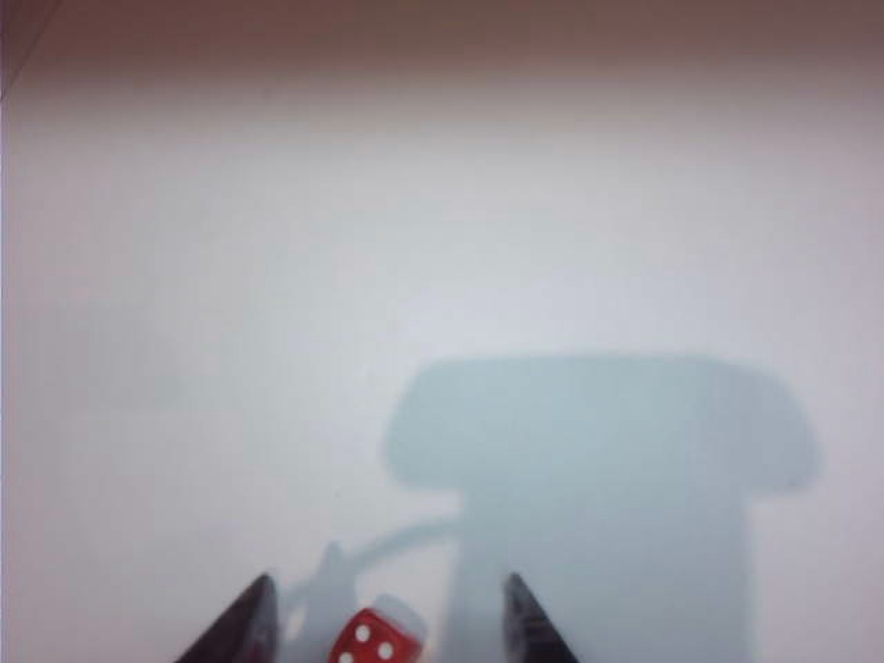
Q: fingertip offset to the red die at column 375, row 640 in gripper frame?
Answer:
0.2 inches left, 0.9 inches down and 0.1 inches forward.
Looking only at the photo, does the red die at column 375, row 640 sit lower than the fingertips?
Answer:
Yes.
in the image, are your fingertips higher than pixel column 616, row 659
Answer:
Yes.
